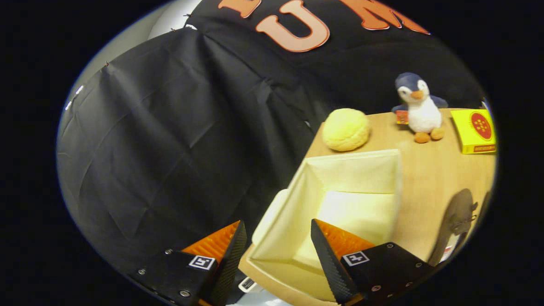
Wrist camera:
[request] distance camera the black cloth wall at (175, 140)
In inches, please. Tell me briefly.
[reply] Maybe 22.5 in.
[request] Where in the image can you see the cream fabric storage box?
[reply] (352, 172)
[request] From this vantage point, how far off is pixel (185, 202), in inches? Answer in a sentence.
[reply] Its depth is about 21.9 in.
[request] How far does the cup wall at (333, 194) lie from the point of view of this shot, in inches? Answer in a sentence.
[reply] I can't tell, because I don't see any cup wall.
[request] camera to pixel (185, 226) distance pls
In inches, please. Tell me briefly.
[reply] Depth: 20.7 in.
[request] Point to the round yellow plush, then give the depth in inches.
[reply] (346, 129), 15.8 in
